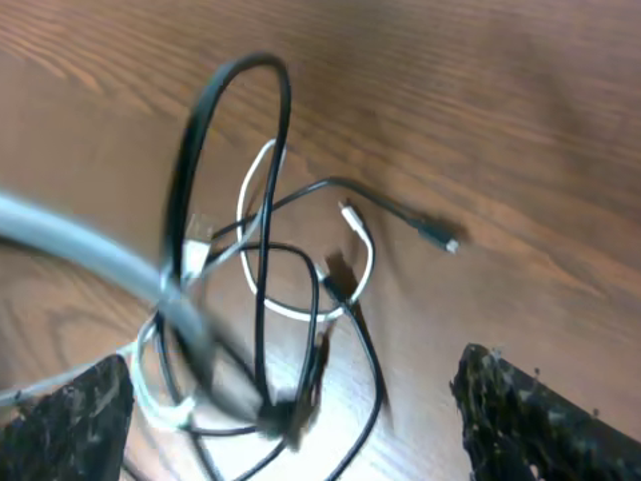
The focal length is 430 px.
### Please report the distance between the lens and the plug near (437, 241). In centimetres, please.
About 29.9 centimeters.

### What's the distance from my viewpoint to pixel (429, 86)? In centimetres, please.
About 32.1 centimeters.

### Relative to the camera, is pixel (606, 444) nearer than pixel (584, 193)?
Yes.

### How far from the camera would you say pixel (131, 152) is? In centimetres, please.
About 39.2 centimeters.

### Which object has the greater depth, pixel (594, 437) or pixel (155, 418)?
Pixel (155, 418).

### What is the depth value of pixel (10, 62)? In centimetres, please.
About 47.1 centimeters.

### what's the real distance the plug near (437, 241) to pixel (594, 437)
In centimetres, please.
About 24.1 centimeters.

